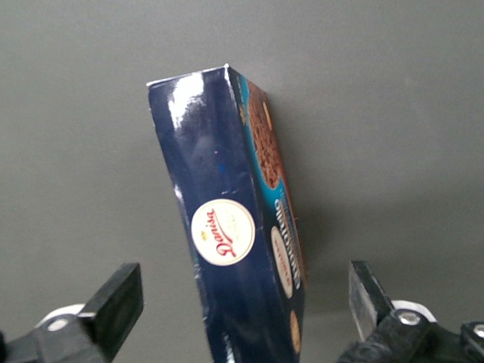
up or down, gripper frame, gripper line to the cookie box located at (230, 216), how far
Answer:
Up by 2.2 cm
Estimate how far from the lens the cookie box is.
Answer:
15.9 cm
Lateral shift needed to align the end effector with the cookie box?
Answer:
Left by 0.5 cm
